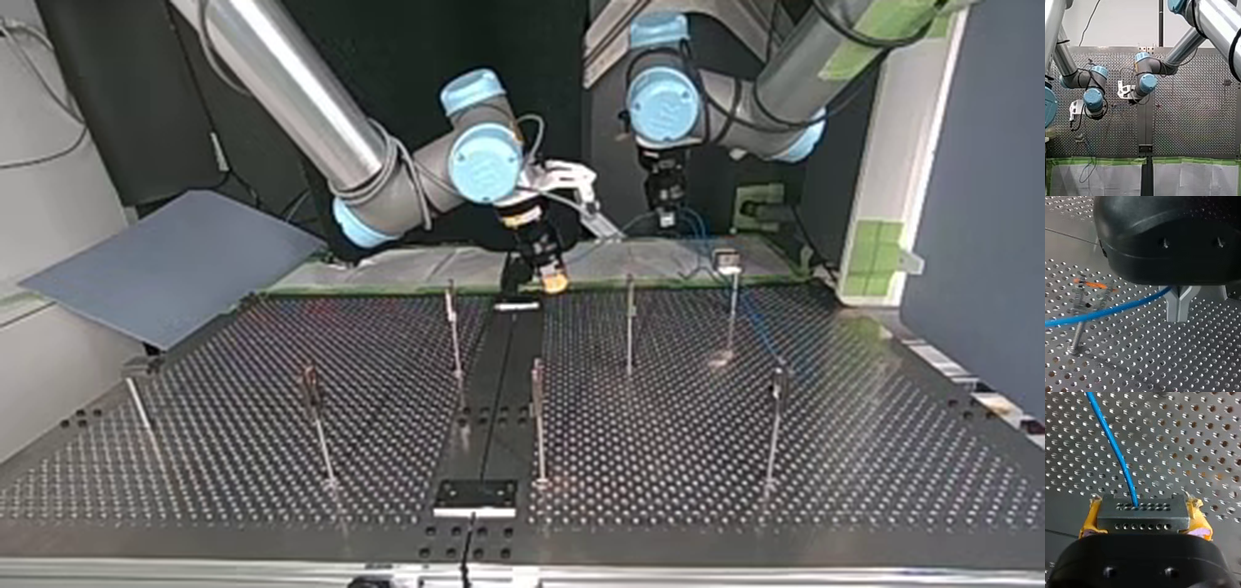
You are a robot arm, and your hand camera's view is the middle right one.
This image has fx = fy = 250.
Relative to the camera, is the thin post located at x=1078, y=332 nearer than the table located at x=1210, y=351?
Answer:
yes
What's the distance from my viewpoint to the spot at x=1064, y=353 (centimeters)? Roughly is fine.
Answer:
about 35 centimeters
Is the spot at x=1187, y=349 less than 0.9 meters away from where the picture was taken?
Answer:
yes
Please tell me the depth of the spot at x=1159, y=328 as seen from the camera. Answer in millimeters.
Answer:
about 425 millimeters
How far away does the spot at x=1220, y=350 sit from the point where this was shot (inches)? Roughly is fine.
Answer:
about 17 inches
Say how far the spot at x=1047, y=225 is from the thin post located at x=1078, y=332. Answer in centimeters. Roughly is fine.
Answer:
about 26 centimeters
